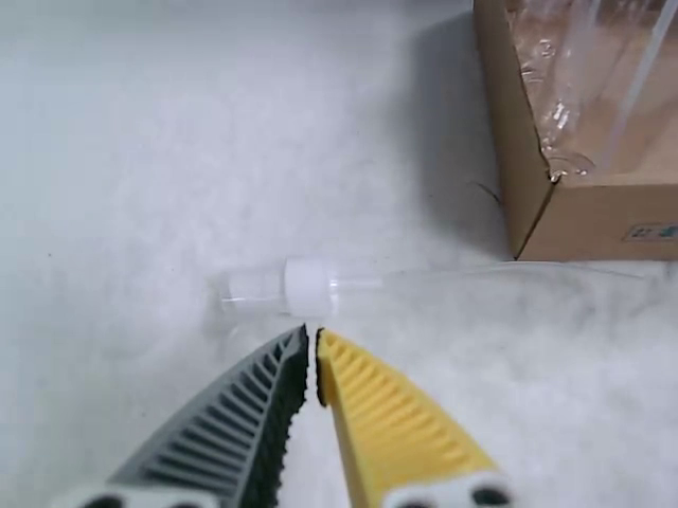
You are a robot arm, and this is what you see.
Query: What is the Euclidean distance between the cardboard box located at x=530, y=159 and point x=620, y=71? No need to be exact. Spell it out.
Result: Ten centimetres
Query: How far is it from point x=323, y=227 over to point x=641, y=424? No need to be exact. Spell it out.
Result: Thirteen centimetres
Query: What distance is point x=641, y=424 from the camera at? No need to be exact. Spell it out.
Result: Sixteen centimetres
Query: Camera-wise, the cardboard box located at x=530, y=159 or point x=398, y=463, which is closer?
Result: Point x=398, y=463
Query: Would you say point x=101, y=158 or point x=324, y=433 is farther from the camera?
Result: Point x=101, y=158
Query: how much deeper in the frame is point x=323, y=227 than point x=533, y=138
No need to be exact. Spell it out.
Result: Four centimetres
Query: Please report the distance between the lens and point x=620, y=71. No need to be exact. Spell it out.
Result: Twenty-three centimetres
